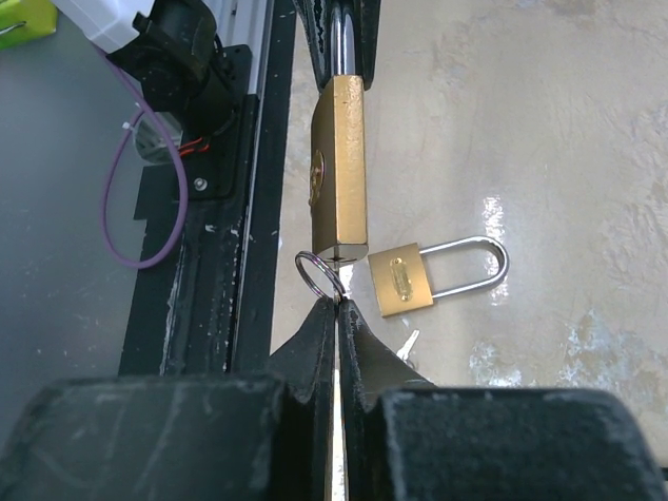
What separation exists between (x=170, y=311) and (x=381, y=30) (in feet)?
1.24

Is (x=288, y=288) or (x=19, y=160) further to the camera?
(x=19, y=160)

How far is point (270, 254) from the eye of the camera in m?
0.41

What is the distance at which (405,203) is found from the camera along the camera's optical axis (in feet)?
1.27

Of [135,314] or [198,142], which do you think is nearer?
[135,314]

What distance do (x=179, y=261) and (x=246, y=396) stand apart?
414 millimetres

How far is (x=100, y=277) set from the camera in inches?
17.23

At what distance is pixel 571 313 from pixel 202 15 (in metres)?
0.40

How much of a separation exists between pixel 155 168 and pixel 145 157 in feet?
0.07

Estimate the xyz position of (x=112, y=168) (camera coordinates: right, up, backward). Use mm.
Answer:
(-257, 95, -483)

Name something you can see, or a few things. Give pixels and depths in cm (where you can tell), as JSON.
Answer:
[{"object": "key ring", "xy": [333, 277]}, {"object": "spare brass padlock", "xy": [401, 280], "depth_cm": 35.0}]

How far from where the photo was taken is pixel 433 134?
0.40 m

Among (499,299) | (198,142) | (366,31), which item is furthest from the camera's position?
(198,142)

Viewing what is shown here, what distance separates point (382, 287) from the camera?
1.153 ft

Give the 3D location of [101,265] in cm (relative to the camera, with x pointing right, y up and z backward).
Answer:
(-24.8, -1.6, -44.3)

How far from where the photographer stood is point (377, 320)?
358 mm

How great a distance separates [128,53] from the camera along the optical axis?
34.1 cm

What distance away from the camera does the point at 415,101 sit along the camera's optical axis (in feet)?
1.38
